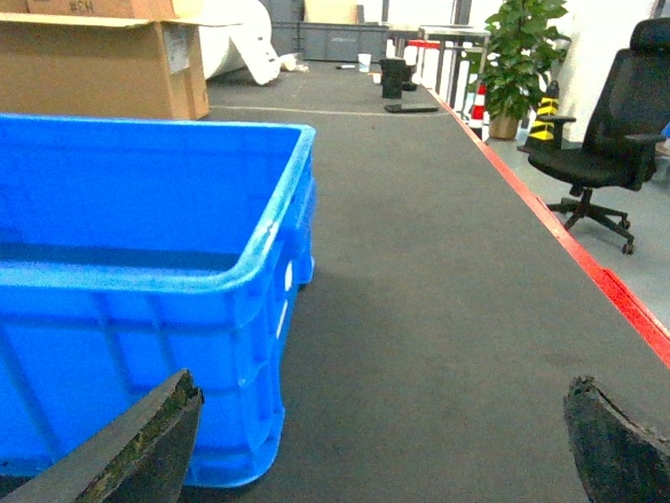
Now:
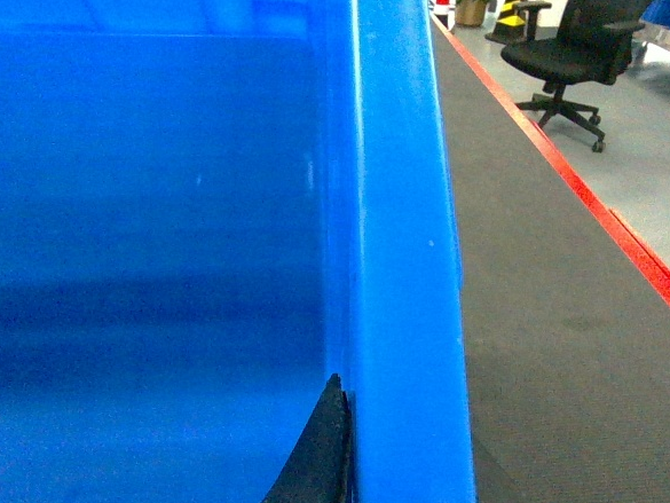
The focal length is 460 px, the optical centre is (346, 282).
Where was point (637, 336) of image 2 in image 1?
[615, 374]
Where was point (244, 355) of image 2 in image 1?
hidden
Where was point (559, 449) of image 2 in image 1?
[519, 464]
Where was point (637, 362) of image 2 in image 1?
[612, 396]
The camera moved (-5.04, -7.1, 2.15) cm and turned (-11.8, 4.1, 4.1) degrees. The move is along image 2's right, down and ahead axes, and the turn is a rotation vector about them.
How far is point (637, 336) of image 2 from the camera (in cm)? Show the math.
In image 1: (615, 374)
Lens distortion: small
Corrected for the turn = (615, 374) rotated by (11.8, -4.1, -4.1) degrees = (571, 259)
Shift in y = 259 - 336 = -77 px
Pixels from centre = 259 - 282 = -23 px
Depth = (focal length * move down - pixels from centre * move ahead) / shift = (460 * (-7.1) - (-23) * 2.15) / (-77) = (-3266 - (-49.45)) / (-77) = -3216.55 / (-77) = 41.8 cm
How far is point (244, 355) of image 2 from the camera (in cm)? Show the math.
In image 1: hidden, so can't triangulate
Estimated depth ≈ 22.5 cm
